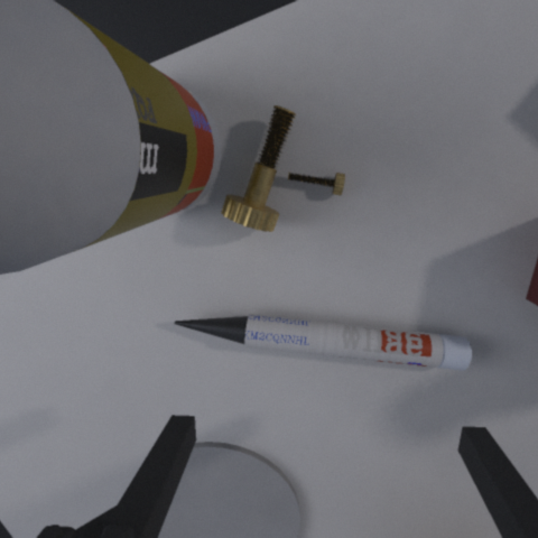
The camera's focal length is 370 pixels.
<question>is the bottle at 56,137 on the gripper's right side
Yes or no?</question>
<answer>no</answer>
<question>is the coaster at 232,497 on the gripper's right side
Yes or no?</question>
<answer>no</answer>
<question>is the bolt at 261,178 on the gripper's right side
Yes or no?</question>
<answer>no</answer>
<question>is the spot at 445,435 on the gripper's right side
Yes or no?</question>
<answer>yes</answer>
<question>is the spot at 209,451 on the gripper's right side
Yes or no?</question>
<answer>no</answer>
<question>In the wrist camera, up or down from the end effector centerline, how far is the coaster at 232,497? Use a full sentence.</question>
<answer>According to the wrist camera, the coaster at 232,497 sits relative to the claw's center line at 0.093 m down.</answer>
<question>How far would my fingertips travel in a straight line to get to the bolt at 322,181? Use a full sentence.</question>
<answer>The Euclidean distance from the gripper fingertips to the bolt at 322,181 is 0.102 m.</answer>
